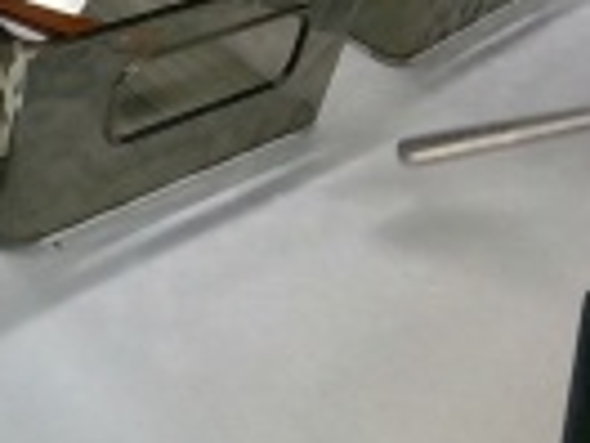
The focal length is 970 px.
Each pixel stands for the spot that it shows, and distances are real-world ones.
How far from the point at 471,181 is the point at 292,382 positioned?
0.14m

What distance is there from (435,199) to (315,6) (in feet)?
0.29

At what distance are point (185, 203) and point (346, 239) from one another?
0.187 ft

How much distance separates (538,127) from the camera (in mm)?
352

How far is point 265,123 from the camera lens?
0.36m

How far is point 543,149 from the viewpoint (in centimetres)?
42.2

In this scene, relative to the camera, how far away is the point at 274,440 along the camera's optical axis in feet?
0.89

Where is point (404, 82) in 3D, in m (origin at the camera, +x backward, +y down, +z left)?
(-0.432, -0.059, -0.044)

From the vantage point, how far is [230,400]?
278 millimetres

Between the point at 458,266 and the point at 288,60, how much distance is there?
0.303ft

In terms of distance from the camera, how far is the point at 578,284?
1.185ft

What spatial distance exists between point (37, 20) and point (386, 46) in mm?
156

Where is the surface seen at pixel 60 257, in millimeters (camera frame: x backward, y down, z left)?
(-301, 11, 75)

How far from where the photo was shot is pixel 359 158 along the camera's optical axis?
0.38m

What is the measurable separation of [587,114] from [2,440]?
0.23m

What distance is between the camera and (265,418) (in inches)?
10.92

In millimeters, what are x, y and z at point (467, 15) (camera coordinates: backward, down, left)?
(-466, -93, -75)

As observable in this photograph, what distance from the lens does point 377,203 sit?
0.36 m
